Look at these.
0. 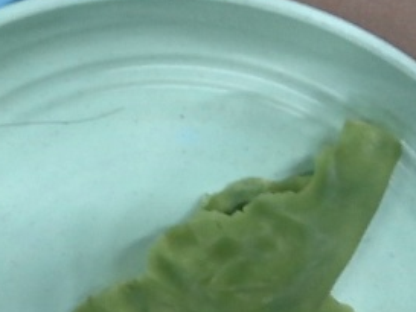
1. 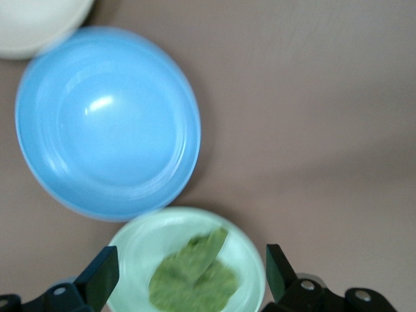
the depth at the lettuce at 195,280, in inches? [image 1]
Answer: 12.0
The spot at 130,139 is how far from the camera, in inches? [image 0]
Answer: 5.9
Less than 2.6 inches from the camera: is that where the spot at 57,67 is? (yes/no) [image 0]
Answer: No.
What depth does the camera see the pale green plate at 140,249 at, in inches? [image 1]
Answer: 12.1
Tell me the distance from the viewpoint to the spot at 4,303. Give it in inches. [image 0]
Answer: 6.2
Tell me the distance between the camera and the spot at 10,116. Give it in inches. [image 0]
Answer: 5.8
